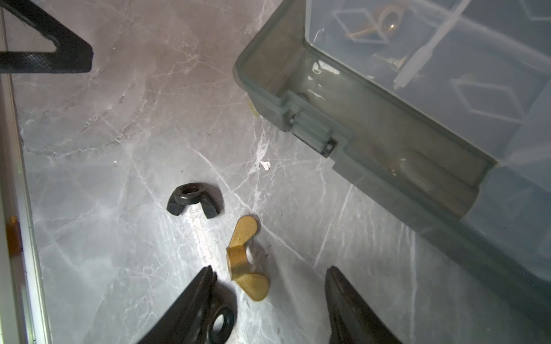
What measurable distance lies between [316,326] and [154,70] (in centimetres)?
22.3

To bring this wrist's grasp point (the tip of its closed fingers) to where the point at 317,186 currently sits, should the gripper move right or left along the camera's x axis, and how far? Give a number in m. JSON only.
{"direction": "right", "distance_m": 0.035}

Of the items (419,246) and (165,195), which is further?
(165,195)

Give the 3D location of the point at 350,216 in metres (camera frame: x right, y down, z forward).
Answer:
(0.054, 0.031, 0.127)

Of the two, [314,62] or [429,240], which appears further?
[314,62]

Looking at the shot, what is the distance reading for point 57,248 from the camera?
15.5 cm

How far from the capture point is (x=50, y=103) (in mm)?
183

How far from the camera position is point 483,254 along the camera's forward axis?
0.074 metres

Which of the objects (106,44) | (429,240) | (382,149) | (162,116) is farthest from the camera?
(106,44)

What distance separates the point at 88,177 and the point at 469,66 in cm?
25.9

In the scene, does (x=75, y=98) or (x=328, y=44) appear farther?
(x=75, y=98)

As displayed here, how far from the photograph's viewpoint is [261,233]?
0.439 feet

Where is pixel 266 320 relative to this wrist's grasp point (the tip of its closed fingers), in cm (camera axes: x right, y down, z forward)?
(0.0, 4.2, 3.0)

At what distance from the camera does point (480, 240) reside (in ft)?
0.244

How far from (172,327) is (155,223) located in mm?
103

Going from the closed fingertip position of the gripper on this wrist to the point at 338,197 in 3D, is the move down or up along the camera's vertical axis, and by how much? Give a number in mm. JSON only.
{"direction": "up", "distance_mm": 31}

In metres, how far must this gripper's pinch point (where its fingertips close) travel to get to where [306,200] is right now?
0.055

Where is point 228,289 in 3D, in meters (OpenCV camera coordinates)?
(-0.027, 0.078, 0.131)

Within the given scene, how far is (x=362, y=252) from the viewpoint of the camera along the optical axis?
12.3cm

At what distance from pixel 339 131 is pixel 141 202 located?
0.152 m

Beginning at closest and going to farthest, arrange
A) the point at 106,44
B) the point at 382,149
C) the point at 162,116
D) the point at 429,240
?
the point at 429,240 → the point at 382,149 → the point at 162,116 → the point at 106,44

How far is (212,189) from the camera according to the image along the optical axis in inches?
5.70

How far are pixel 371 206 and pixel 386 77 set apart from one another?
79 millimetres

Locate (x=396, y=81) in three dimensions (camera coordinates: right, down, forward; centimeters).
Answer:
(8.0, -5.0, 12.1)

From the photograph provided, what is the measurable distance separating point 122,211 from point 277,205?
12.3 centimetres

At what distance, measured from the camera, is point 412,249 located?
11.9 centimetres

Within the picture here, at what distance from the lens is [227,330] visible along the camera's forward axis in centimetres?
12.1
